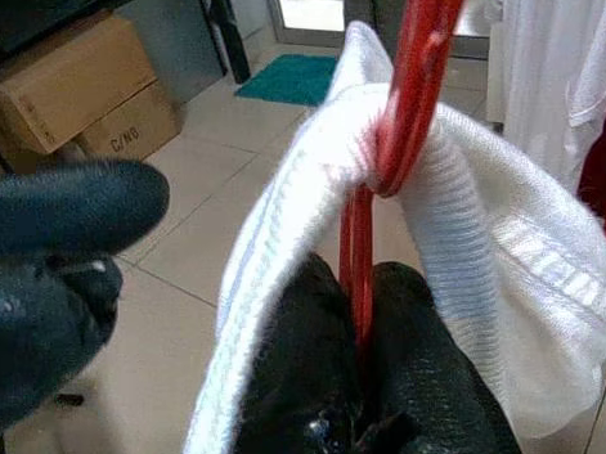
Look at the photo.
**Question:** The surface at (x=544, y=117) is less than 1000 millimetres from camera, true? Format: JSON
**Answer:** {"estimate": true}

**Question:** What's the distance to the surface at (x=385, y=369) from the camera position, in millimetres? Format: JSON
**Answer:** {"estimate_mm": 65}

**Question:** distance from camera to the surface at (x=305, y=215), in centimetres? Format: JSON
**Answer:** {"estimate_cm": 6.2}

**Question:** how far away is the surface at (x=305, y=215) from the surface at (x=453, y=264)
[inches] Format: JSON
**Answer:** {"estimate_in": 1.2}

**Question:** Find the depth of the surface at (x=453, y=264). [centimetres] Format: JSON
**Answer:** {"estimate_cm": 8.0}

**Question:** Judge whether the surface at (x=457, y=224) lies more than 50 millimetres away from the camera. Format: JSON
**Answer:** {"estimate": true}

